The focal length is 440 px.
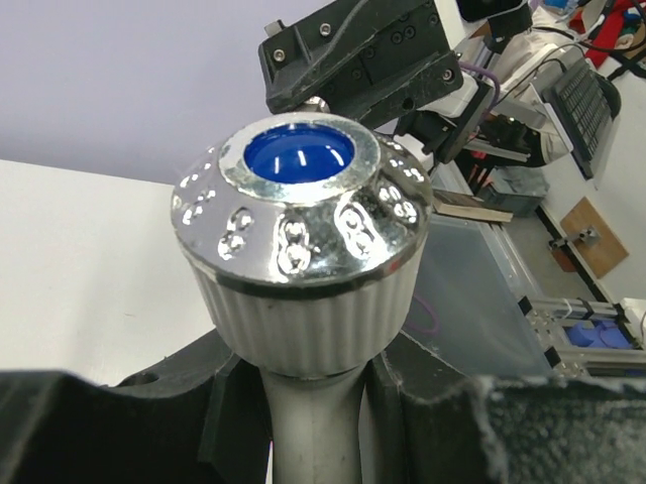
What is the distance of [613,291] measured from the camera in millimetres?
2342

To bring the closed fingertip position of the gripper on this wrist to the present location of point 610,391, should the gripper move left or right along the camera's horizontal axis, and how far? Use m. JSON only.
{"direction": "right", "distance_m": 0.023}

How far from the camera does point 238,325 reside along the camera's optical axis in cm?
7.1

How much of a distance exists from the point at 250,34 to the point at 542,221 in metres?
2.637

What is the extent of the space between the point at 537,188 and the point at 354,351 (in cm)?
303.8

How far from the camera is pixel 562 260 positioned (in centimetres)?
256.2

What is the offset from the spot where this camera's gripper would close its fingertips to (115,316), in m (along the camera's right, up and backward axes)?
(-0.285, -0.084, -0.458)

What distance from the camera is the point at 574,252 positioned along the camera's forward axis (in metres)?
2.560

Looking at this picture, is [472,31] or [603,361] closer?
[472,31]

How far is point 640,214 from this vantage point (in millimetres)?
2233

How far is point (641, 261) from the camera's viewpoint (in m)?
2.208

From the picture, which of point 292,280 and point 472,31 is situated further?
point 472,31

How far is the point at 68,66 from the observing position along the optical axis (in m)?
0.706

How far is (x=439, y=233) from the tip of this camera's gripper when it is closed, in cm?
87.5

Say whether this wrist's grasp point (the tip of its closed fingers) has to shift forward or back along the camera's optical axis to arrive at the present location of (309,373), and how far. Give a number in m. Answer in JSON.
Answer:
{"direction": "back", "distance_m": 0.073}

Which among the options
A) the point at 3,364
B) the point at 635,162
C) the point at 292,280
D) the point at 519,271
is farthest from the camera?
the point at 635,162

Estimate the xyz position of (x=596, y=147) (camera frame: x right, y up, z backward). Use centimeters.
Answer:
(42.1, 14.6, -66.3)

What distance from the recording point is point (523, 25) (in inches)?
10.13

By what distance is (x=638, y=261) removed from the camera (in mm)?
2222

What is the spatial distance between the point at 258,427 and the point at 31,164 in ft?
2.786

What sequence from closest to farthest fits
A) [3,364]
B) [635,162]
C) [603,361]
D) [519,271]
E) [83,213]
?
[3,364] → [83,213] → [603,361] → [519,271] → [635,162]

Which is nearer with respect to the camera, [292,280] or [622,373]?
[292,280]

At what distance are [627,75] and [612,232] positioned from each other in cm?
87.2

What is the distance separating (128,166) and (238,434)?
0.865 metres

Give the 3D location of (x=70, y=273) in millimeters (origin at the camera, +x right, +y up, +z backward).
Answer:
(-365, -46, -635)

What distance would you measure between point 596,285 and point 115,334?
8.495ft

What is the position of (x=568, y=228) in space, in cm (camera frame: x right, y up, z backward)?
(150.3, 8.3, -263.0)
